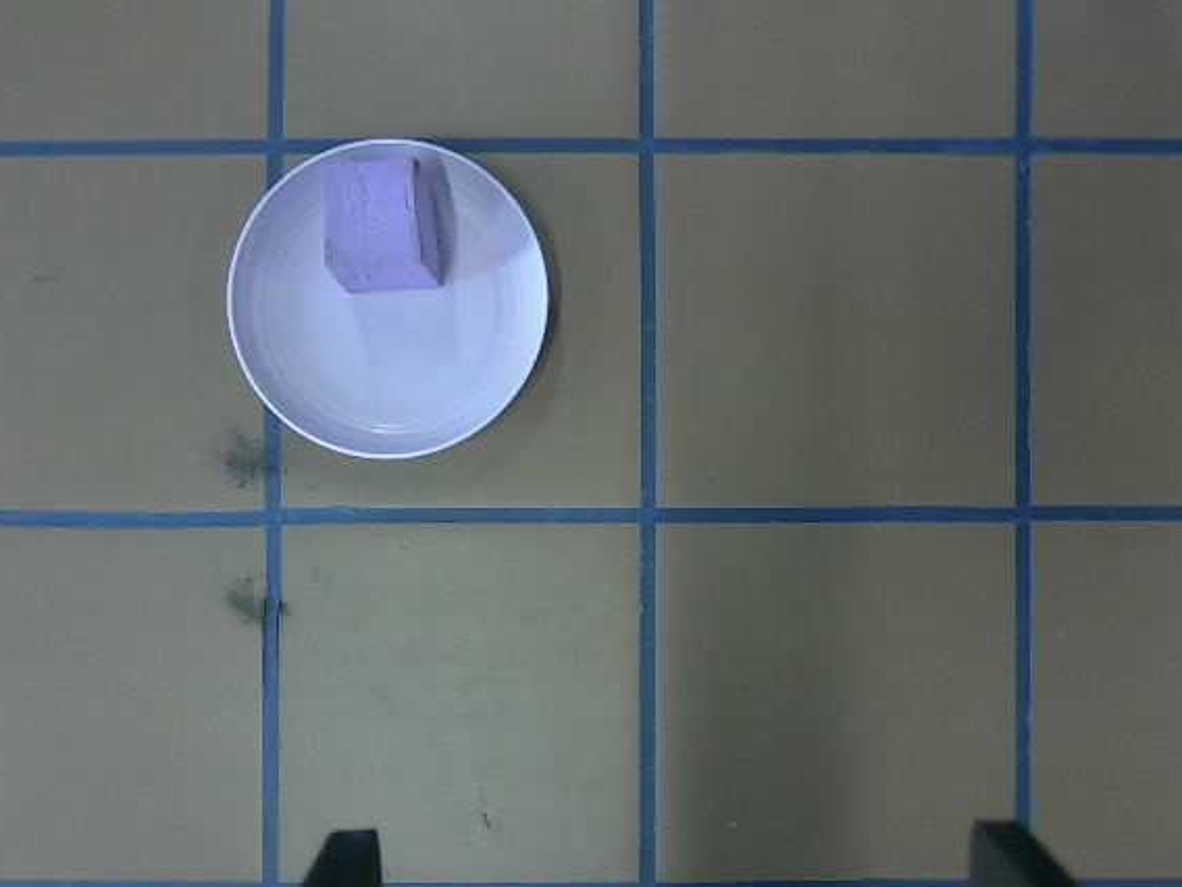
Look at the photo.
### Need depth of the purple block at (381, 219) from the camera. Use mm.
556 mm.

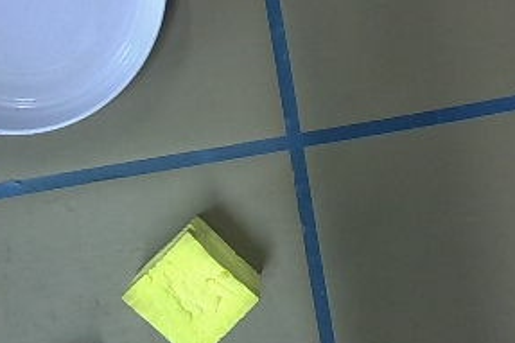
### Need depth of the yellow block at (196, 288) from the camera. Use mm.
510 mm.

